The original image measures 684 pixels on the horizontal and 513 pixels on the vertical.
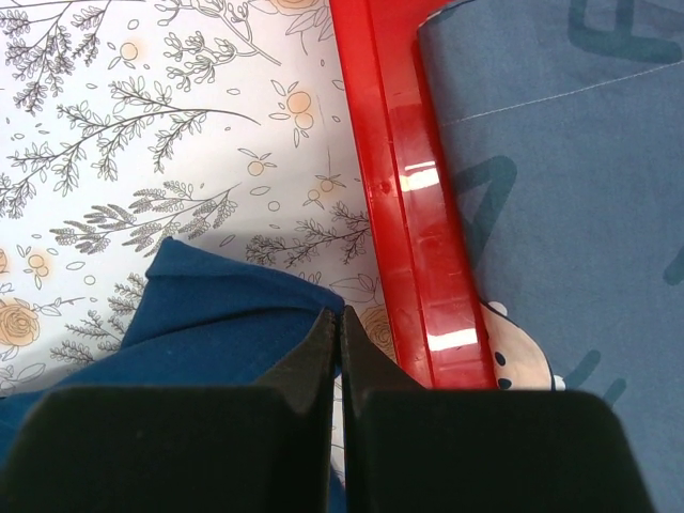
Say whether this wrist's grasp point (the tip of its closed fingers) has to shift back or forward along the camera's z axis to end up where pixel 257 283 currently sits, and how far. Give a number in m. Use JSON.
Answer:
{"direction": "forward", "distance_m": 0.074}

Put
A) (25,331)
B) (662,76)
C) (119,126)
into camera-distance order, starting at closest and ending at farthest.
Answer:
(662,76), (119,126), (25,331)

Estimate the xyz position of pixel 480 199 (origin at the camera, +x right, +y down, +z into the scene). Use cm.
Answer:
(6.6, -2.9, 19.9)

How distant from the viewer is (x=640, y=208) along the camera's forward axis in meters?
0.198

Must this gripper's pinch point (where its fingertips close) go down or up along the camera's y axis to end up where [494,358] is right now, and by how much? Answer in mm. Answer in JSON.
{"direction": "down", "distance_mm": 33}

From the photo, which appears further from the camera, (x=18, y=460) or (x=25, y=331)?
(x=25, y=331)

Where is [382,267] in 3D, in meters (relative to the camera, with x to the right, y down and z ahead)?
(0.015, 0.003, 0.161)

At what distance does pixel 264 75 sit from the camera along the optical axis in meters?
0.221

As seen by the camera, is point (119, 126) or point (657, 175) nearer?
point (657, 175)

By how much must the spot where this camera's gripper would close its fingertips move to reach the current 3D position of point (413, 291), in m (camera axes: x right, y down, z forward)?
(0.029, -0.008, 0.013)

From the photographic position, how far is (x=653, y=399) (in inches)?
8.55

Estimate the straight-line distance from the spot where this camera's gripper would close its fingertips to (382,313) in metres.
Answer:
0.098

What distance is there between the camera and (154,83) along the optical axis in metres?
0.223

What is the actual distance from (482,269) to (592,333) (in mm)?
63

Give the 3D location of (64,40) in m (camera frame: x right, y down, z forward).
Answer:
(-0.147, -0.117, 0.220)

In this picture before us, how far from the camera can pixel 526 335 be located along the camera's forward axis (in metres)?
0.209

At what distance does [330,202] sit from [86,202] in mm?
138

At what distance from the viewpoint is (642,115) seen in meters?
0.192

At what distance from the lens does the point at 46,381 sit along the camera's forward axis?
253 millimetres

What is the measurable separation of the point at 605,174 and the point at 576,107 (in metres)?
0.034

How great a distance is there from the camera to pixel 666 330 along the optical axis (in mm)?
212

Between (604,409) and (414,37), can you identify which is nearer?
(604,409)

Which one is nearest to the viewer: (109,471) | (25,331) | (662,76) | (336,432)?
(109,471)

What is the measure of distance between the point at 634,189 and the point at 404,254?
124 millimetres

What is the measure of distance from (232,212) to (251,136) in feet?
0.140

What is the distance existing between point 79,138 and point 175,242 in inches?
2.99

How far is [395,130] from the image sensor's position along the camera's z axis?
21.6cm
